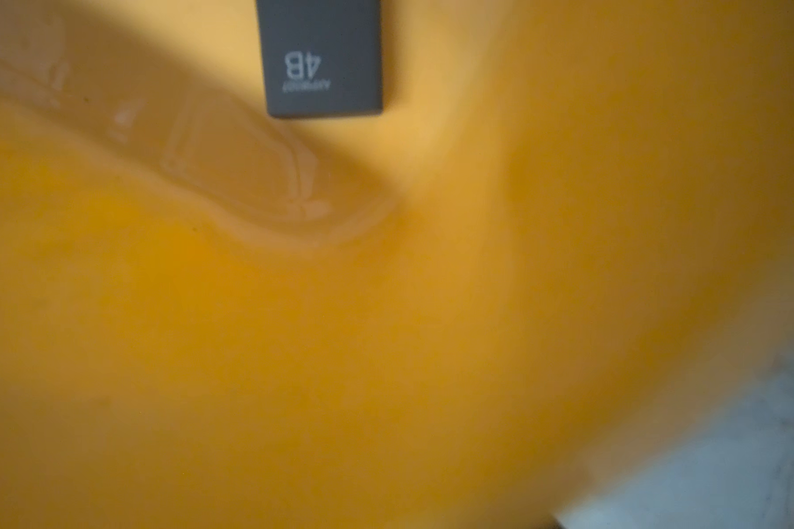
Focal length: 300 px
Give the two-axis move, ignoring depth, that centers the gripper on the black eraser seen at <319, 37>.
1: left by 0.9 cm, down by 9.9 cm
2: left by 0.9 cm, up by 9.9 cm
2: left by 0.9 cm, up by 9.9 cm
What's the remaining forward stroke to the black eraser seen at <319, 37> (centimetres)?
0.8 cm
